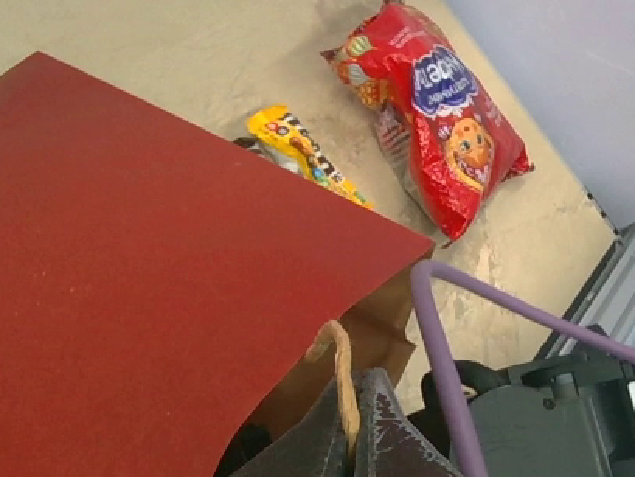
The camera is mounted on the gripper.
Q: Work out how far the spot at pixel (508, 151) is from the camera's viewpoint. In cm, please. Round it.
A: 60
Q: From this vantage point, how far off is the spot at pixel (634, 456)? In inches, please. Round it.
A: 10
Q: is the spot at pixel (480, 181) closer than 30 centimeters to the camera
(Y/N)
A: N
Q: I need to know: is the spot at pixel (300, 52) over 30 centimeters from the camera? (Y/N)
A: Y
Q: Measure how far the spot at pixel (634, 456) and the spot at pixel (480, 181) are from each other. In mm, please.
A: 321
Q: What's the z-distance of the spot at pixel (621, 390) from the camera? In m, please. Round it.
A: 0.27
